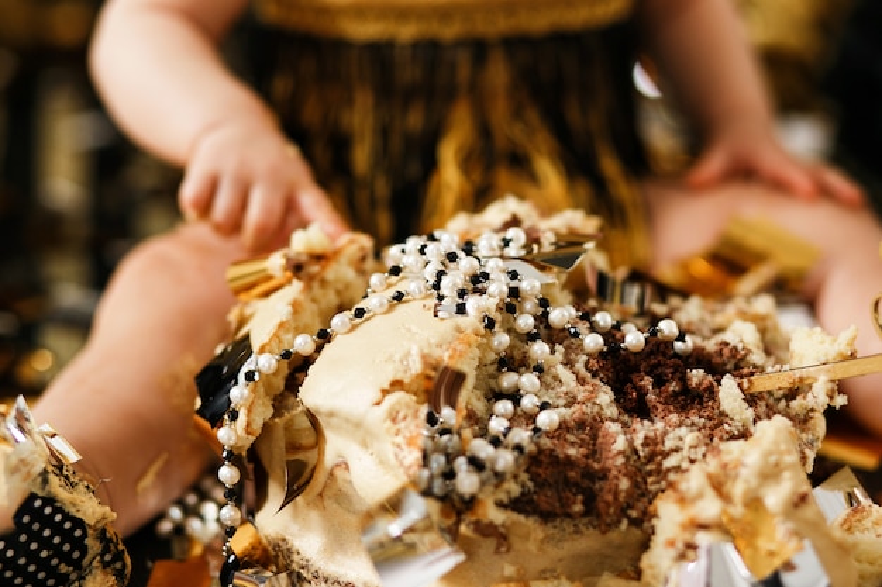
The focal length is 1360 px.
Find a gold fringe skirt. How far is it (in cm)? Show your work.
Pixel: (464, 127)
Opposite edges: (255, 82), (641, 149)
Size in pixels = √((641 - 255)² + (149 - 82)²) = 392 px
True size ≈ 20.7 cm
Depth = focal length · true size / size in pixels = 1360 · 20.7 / 392 = 71.8 cm
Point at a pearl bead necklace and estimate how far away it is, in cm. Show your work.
Pixel: (454, 294)
Opposite edges: (217, 472), (669, 320)
Size in pixels = √((669 - 217)² + (472 - 320)²) = 477 px
True size ≈ 17.2 cm
Depth = focal length · true size / size in pixels = 1360 · 17.2 / 477 = 49.0 cm
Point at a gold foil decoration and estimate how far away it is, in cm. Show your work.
Pixel: (746, 262)
Opposite edges: (657, 276), (817, 249)
Size in pixels = √((817 - 657)² + (276 - 249)²) = 162 px
True size ≈ 7.9 cm
Depth = focal length · true size / size in pixels = 1360 · 7.9 / 162 = 66.3 cm
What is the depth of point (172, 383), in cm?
55.7
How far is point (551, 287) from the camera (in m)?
0.515
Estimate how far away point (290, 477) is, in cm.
48.1
